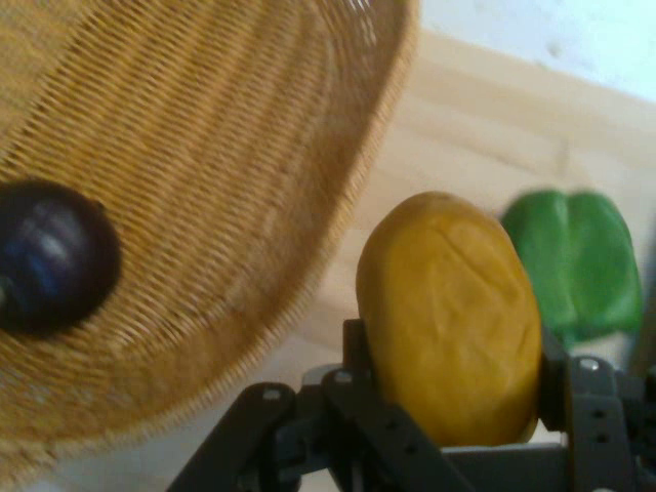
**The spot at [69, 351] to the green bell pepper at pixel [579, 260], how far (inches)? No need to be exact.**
10 inches

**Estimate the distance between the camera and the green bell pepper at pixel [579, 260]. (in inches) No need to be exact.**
12 inches

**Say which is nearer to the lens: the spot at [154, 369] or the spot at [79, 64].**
The spot at [154, 369]

